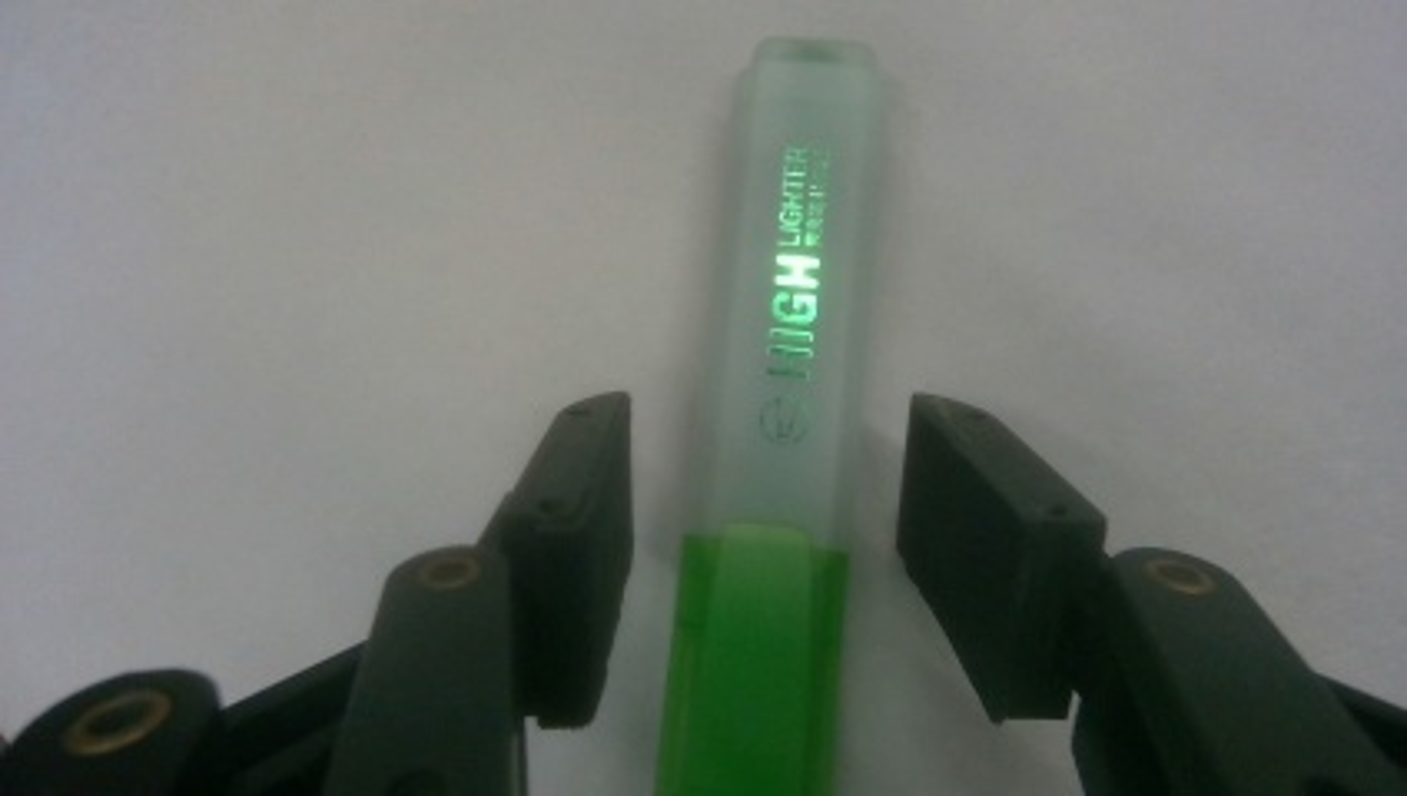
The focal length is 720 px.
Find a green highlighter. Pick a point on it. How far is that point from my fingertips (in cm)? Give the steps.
Where the fingertips would meet: at (759, 440), depth ≈ 11.2 cm
Green highlighter: at (764, 572), depth ≈ 9.8 cm
Forward = object depth - fingertip depth = 9.8 - 11.2 = -1.4 cm
Right of the fingertips ≈ 0.0 cm
Down from the fingertips ≈ 1.7 cm
Straight-line distance = sqrt(forward^2 + right^2 + down^2) = sqrt((-1.4)^2 + 0.0^2 + 1.7^2) = 2.2 cm
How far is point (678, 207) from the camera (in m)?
0.13
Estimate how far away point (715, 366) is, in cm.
10.9
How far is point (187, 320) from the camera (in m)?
0.13
